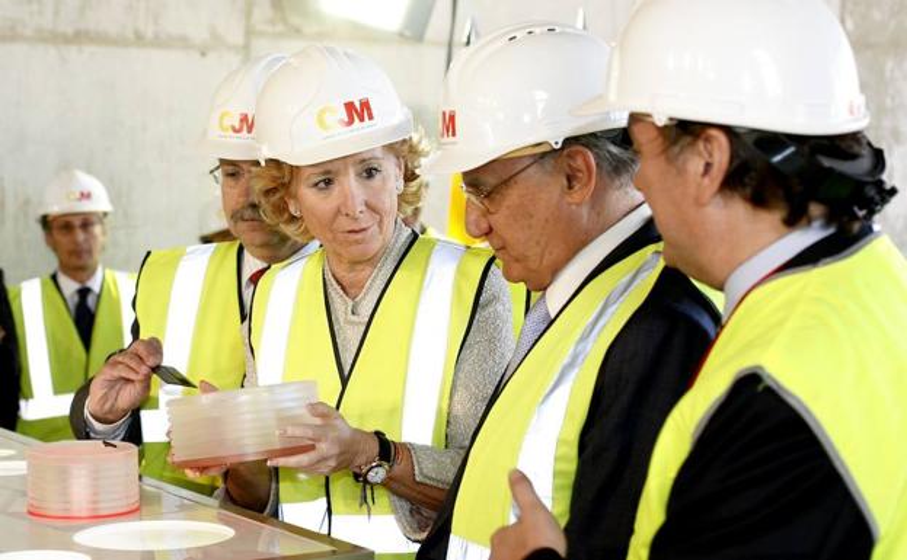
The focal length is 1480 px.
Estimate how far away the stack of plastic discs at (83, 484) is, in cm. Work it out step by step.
Edge pixels: (26, 480), (140, 480)
Real span ≈ 21.5 cm
Apparent span = 140 - 26 = 114 px
Depth = focal length * real span / apparent span = 1480 * 21.5 / 114 = 279.1 cm
